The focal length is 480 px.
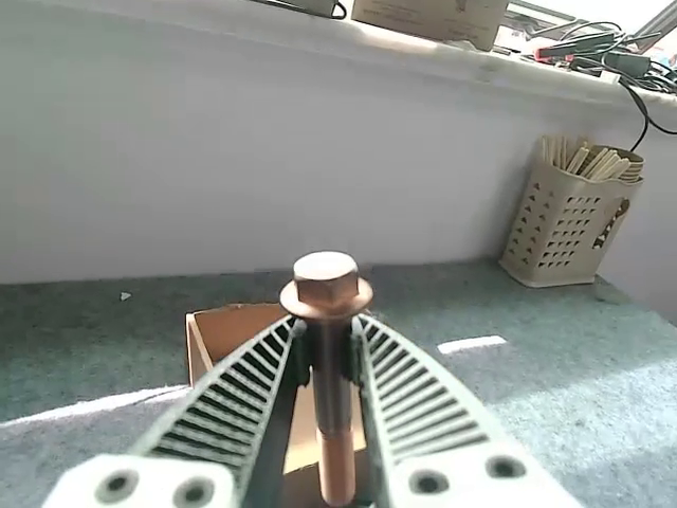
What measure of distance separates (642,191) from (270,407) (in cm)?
82.9

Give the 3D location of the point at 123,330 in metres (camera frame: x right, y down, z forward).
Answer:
(-0.185, 0.066, 0.411)

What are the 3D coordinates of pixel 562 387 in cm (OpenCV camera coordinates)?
(21.7, 13.0, 46.5)

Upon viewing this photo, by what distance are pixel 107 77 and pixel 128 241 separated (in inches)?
5.96

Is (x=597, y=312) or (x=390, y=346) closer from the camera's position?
(x=390, y=346)

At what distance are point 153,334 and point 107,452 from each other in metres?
0.121

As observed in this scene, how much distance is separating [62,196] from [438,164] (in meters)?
0.399

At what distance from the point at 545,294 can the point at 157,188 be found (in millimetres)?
498

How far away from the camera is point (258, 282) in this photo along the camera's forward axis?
1.713ft

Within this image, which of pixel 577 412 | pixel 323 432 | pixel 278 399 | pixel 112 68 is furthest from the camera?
pixel 577 412

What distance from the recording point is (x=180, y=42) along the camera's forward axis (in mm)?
400

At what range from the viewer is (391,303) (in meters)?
0.537

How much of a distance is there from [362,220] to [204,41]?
10.16 inches

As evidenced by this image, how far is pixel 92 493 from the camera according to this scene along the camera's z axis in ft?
0.228

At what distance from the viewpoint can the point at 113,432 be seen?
321 mm

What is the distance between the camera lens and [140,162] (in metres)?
0.433

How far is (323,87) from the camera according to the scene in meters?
0.470

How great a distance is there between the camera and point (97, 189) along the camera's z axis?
0.429 m

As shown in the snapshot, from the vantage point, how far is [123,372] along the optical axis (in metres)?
0.370

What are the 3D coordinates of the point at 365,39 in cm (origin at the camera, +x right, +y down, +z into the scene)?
(2.5, -20.2, 45.1)

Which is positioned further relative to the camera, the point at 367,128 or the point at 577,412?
the point at 367,128

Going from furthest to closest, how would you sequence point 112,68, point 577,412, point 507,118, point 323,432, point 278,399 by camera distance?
point 507,118 → point 577,412 → point 112,68 → point 323,432 → point 278,399

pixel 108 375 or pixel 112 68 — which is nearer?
pixel 108 375
